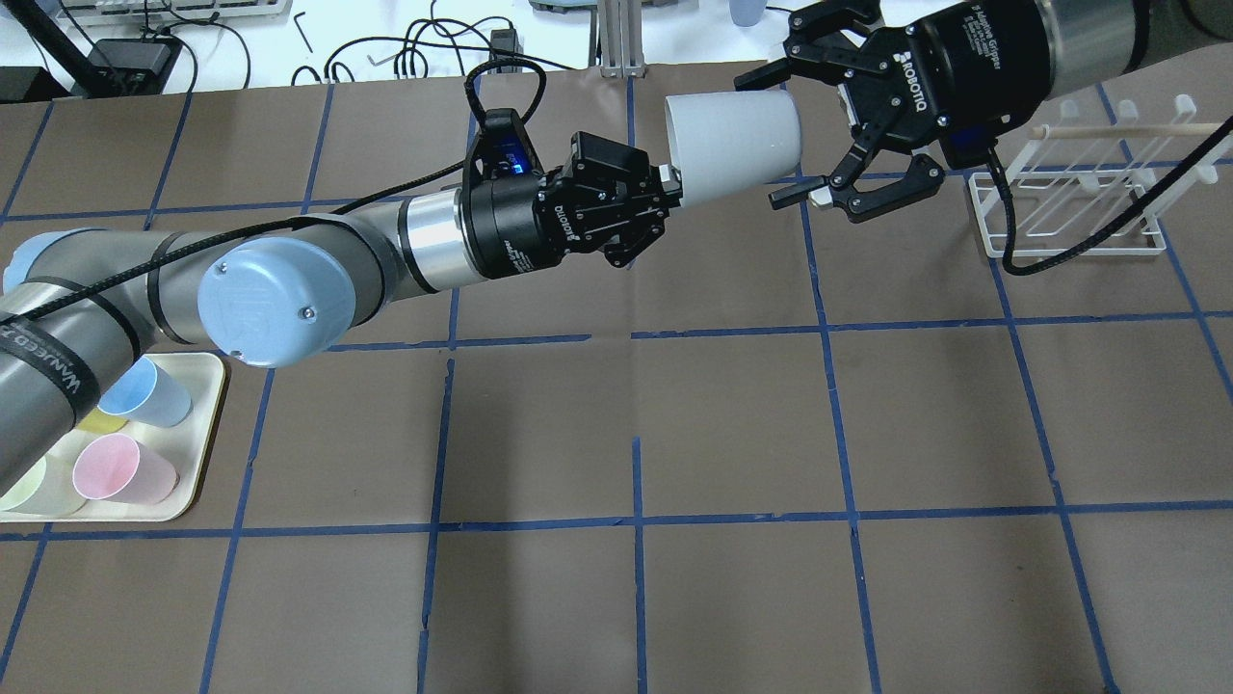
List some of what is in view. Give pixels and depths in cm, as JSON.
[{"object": "cream plastic cup", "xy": [52, 491], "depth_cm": 77.8}, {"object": "cream plastic tray", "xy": [187, 444], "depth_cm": 85.1}, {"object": "yellow plastic cup", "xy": [95, 419], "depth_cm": 82.9}, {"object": "pink plastic cup", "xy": [110, 466], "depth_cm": 80.5}, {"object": "blue plastic cup", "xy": [150, 396], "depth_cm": 80.6}, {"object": "blue cup on desk", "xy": [744, 13], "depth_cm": 118.0}]
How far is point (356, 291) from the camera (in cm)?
44.5
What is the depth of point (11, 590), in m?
0.795
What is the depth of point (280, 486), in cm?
82.8
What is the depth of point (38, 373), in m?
0.361
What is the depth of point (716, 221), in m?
0.951
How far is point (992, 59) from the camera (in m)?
0.390
